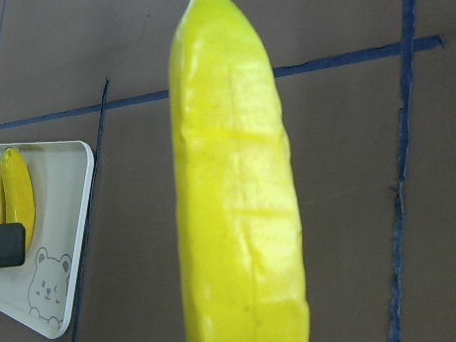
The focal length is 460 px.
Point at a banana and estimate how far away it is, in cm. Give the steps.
Pixel: (243, 278)
Endpoints: (177, 209), (295, 199)
Apparent size = sqrt((295 - 177)^2 + (209 - 199)^2) = 118 px
Actual size ≈ 3.1 cm
Distance = focal length * actual size / apparent size = 460 * 3.1 / 118 = 12.1 cm
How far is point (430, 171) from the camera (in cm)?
32.5
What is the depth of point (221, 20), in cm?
12.8
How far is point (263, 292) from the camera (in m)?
0.11
